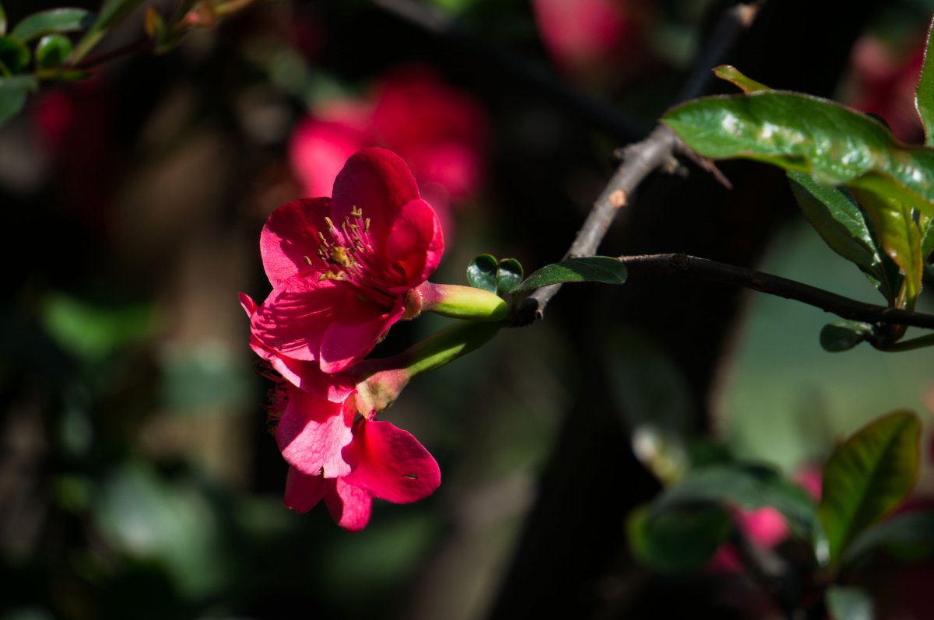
The distance between the lens and the small green leaflet located at (868, 478) is 0.28 metres.
In the real scene, the pink flower petal located at (307, 315) and the small green leaflet located at (868, 478) are separated by 0.13 metres, point to point.
Measured from the camera, the glossy green leaf located at (746, 494) is 0.30 metres away.
